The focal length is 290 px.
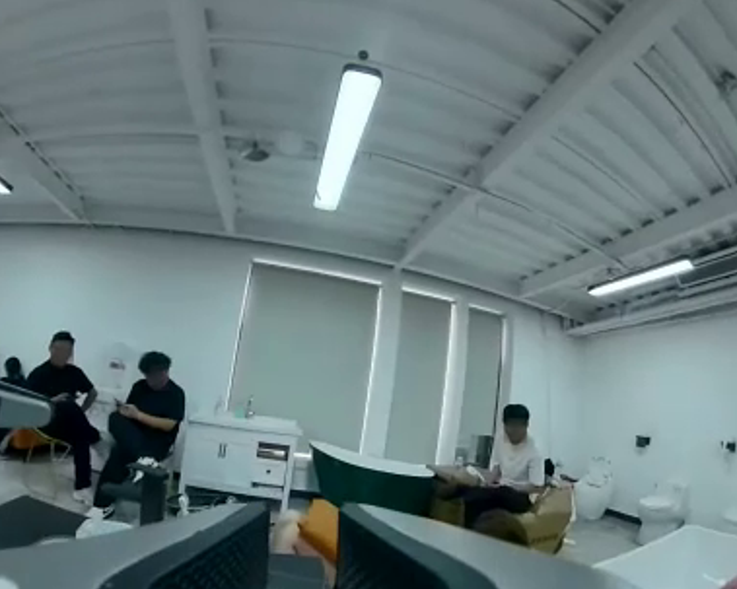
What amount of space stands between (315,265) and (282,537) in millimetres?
2765

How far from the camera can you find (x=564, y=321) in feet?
14.006

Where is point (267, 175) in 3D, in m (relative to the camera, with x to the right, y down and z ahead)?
(-0.811, -1.032, 2.400)

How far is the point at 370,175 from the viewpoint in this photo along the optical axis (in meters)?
2.408

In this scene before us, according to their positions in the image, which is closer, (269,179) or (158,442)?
(158,442)

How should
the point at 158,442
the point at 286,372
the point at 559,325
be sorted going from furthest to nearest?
the point at 559,325 → the point at 286,372 → the point at 158,442

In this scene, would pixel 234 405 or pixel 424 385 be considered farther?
pixel 424 385

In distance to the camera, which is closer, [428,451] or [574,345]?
[428,451]

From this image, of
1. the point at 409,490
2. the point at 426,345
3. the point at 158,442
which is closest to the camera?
the point at 158,442

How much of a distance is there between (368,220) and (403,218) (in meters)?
0.340

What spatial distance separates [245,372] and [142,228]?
2.079 m

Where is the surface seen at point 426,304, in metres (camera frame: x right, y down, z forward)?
(0.717, 0.109, 3.717)

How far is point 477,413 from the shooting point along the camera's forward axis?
3546mm

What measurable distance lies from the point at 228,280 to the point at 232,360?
0.875 meters

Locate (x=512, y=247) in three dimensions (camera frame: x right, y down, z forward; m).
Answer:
(1.524, -0.522, 3.165)

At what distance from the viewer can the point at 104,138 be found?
67.89 inches

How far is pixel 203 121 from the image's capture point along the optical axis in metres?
1.594

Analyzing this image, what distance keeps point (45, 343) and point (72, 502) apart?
1996 millimetres

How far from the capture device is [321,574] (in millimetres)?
442

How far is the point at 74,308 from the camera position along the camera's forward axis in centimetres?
225.6

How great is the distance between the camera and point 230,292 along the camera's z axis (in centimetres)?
294.0

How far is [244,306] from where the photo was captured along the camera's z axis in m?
3.006

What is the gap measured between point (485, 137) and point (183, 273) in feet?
9.794
